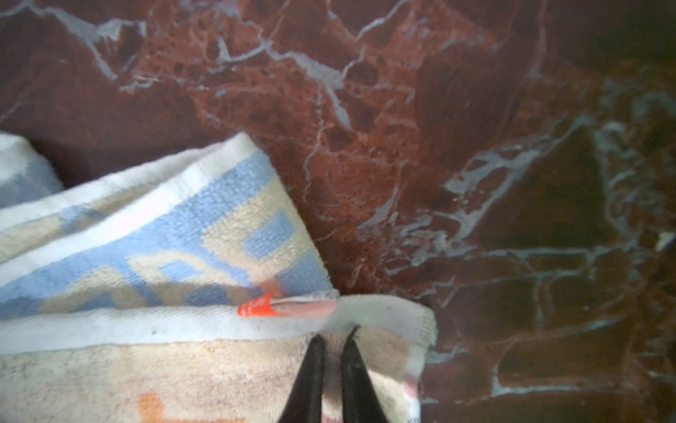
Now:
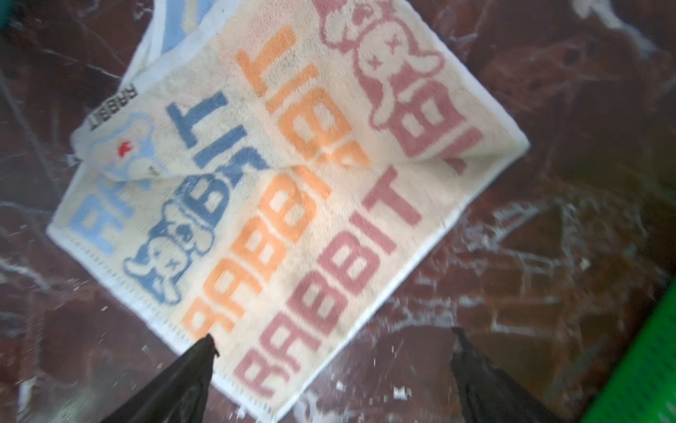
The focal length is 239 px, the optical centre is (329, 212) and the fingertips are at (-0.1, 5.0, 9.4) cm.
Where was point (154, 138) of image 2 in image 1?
out of view
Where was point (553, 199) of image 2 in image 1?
[565, 122]
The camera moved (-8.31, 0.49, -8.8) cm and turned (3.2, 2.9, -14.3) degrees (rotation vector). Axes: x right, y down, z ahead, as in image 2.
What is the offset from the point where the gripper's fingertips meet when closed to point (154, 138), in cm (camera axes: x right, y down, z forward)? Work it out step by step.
Match in image 1: out of view, so can't triangulate
Depth by eye ≈ 17.0 cm
Right of the camera ≈ -12.4 cm
Down from the camera ≈ -4.9 cm
Offset = (right, down, depth) − fingertips = (-12.4, -4.9, 17.0) − (-0.1, 5.0, 9.4) = (-12.3, -9.9, 7.6) cm
Between the fingers? no
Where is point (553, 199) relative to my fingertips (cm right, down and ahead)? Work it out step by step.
Match in image 1: (565, 122)
Lens distortion: small
Corrected for the turn = (565, 122) rotated by (-3.2, -2.9, 14.3) degrees = (552, 196)
Parallax in y = 196 − 199 = -3 px, too small to triangulate
Depth by eye ≈ 16.8 cm
Right of the camera = (x − centre x) × depth / focal length = (553 − 329) × 16.8 / 239 = 15.7 cm
Down from the camera = (y − centre y) × depth / focal length = (199 − 212) × 16.8 / 239 = -0.9 cm
Offset = (right, down, depth) − fingertips = (15.7, -0.9, 16.8) − (-0.1, 5.0, 9.4) = (15.8, -5.9, 7.4) cm
Between the fingers? no
